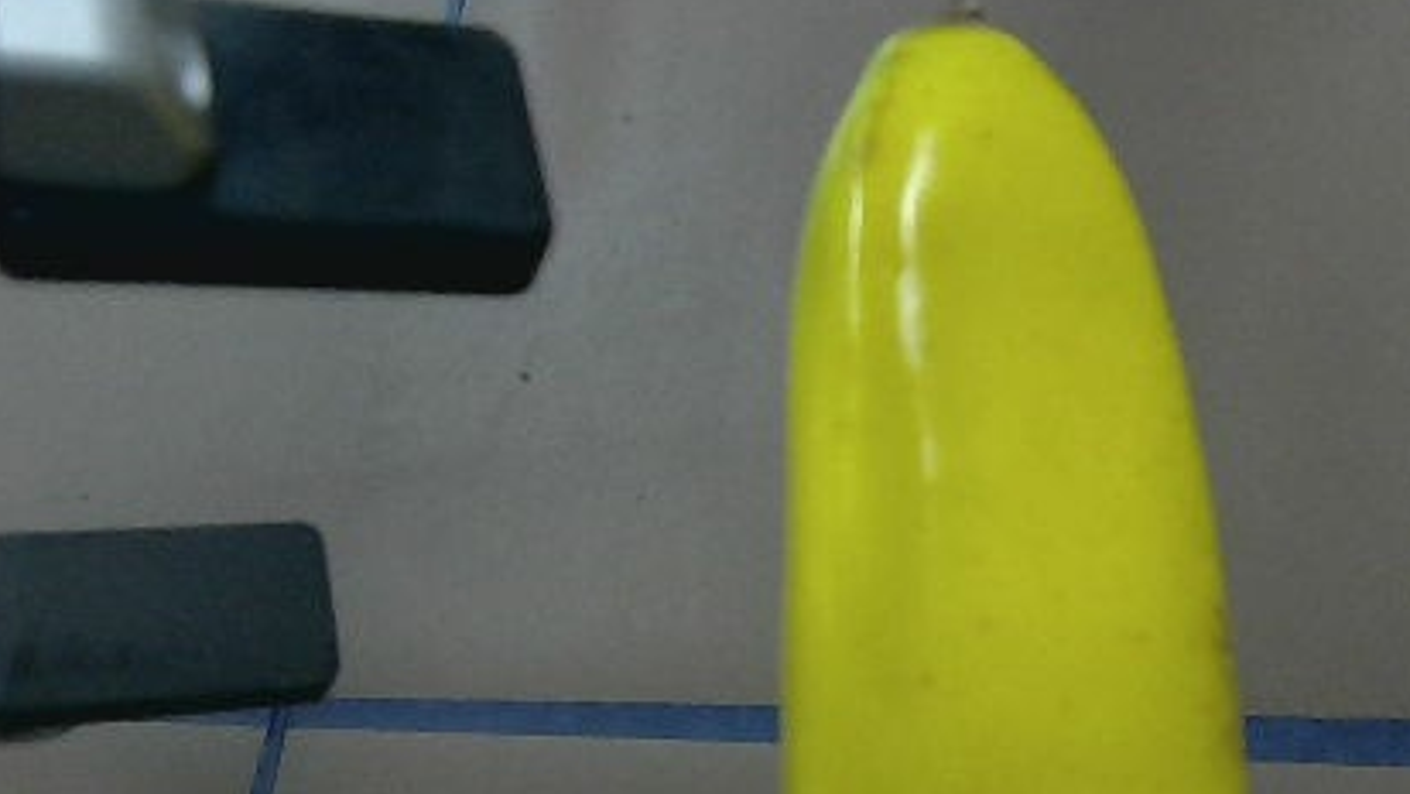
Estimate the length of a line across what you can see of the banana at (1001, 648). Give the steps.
True size ≈ 3.3 cm
Edge pixels: (784, 660), (1225, 636)
Size in pixels = √((1225 − 784)² + (660 − 636)²) = 442 px
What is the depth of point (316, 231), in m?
0.144
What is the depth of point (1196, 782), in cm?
11.1
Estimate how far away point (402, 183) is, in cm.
14.9
